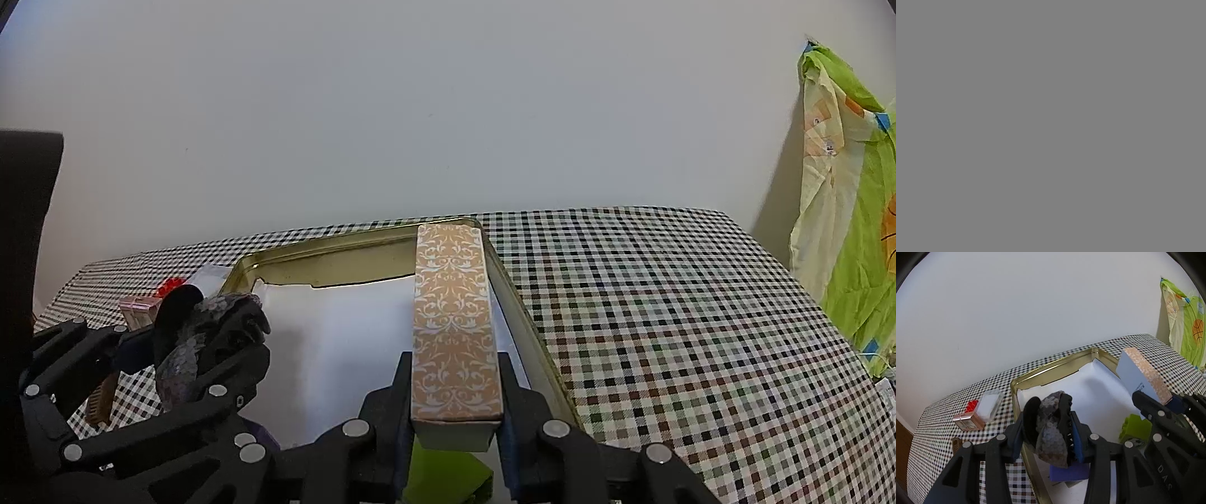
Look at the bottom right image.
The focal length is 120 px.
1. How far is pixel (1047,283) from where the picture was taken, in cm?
22.8 cm
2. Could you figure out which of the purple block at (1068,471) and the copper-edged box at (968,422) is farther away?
The copper-edged box
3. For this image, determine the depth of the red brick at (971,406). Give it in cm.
24.3 cm
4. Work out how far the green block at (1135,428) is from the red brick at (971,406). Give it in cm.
32.3 cm
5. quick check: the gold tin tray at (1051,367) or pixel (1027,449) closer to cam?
Pixel (1027,449)
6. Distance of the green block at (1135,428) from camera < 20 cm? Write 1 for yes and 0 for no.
1
